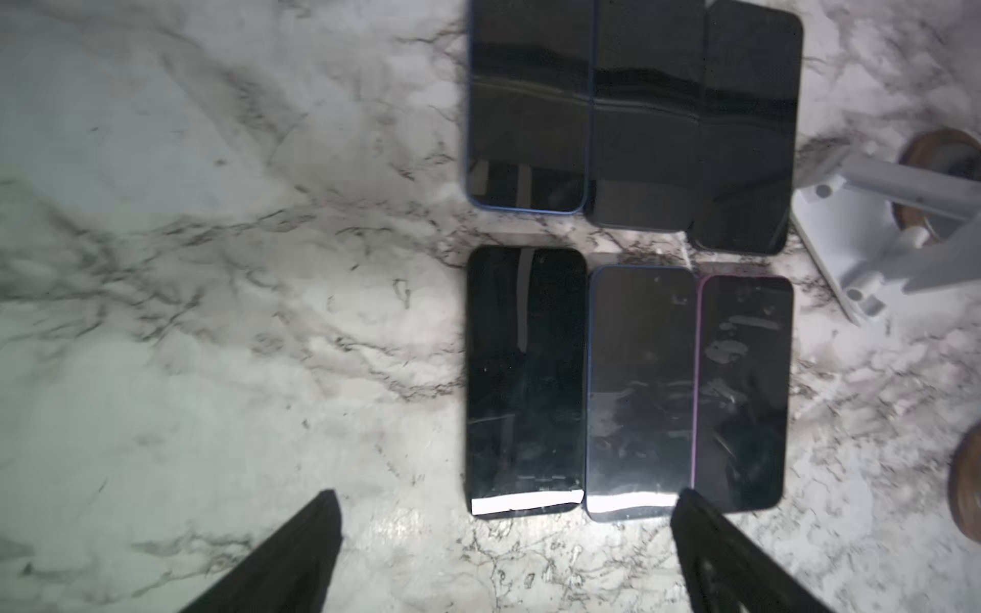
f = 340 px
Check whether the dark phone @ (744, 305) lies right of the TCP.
yes
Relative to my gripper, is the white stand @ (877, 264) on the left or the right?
right
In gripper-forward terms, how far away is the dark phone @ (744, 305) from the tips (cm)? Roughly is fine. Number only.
14
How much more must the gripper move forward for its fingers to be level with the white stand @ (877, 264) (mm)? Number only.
163
